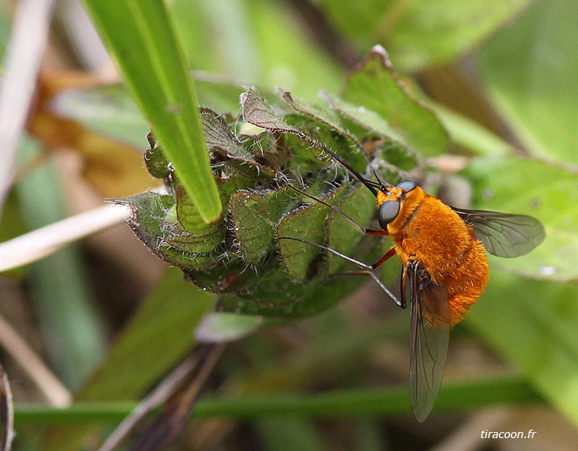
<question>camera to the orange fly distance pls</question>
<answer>I'd estimate 47 millimetres.</answer>
